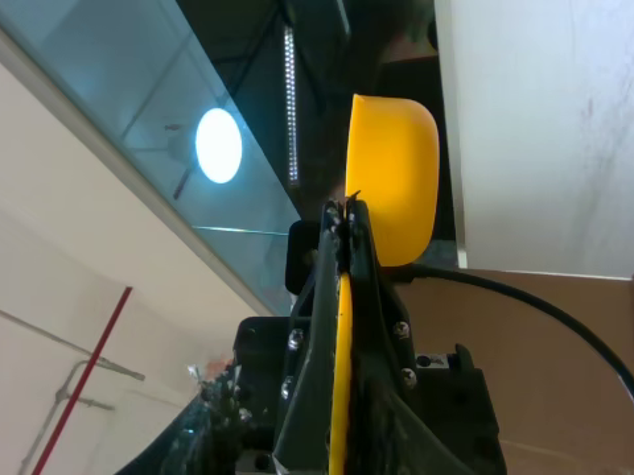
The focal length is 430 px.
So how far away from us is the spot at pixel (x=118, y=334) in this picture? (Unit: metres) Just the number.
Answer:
2.324
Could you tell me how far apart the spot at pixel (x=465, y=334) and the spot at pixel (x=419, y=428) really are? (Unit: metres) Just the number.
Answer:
1.045
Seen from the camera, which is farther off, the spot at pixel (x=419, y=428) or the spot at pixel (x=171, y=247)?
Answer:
spot at pixel (x=171, y=247)
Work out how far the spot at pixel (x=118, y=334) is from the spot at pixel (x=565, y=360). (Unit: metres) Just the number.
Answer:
2.160
